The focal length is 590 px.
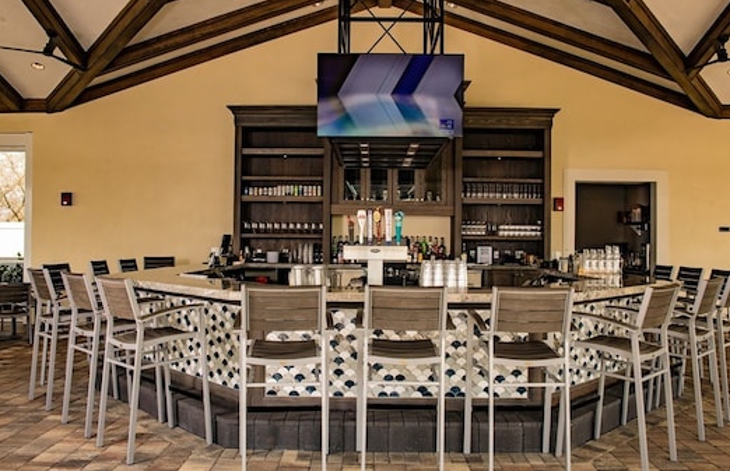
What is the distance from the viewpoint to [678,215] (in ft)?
26.7

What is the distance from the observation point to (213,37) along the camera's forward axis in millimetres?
7669

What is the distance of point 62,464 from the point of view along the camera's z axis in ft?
10.8

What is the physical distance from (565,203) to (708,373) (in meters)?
3.16

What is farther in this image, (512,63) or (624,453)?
(512,63)

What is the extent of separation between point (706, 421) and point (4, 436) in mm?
4740

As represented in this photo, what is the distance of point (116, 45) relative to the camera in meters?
6.67

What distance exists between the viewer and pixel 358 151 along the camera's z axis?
209 inches

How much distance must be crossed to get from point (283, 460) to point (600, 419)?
2.03 m

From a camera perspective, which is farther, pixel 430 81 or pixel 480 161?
pixel 480 161

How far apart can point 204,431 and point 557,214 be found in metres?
5.87

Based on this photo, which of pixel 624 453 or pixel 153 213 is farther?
pixel 153 213

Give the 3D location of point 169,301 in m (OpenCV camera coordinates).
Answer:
(-1.43, 0.48, 4.30)

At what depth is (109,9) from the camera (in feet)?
20.5

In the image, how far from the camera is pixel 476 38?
8.21 meters

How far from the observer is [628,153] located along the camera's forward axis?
816 centimetres

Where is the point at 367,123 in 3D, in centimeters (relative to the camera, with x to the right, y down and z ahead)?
(1, -77, 403)

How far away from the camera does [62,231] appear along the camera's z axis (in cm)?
820

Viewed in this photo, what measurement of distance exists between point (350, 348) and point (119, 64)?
5.65 metres

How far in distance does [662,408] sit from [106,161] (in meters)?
7.33

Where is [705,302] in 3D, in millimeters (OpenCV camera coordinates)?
(2311, 456, 3963)
